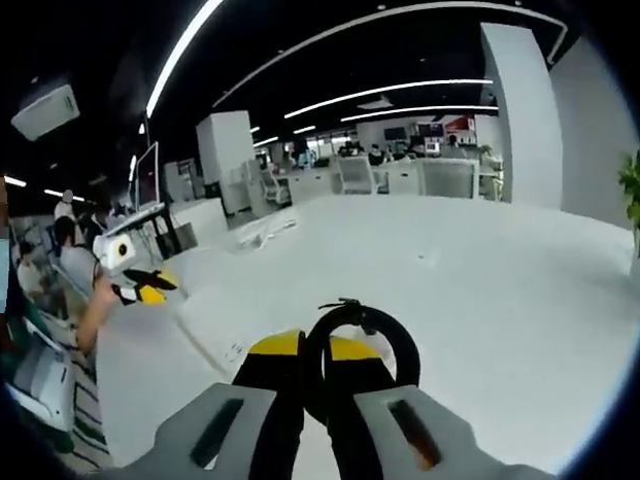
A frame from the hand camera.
spatial distance the surface at 299,316 to the surface at 422,244 (cm) = 31.5
the surface at 299,316 distance from lens (cm) = 31.0
the surface at 433,364 camera distance (cm) = 18.8
more distant of the surface at 396,262 / the surface at 316,191 = surface at 316,191
the surface at 441,135 camera distance (cm) = 406.2
depth reading for the surface at 196,272 (cm) = 50.7
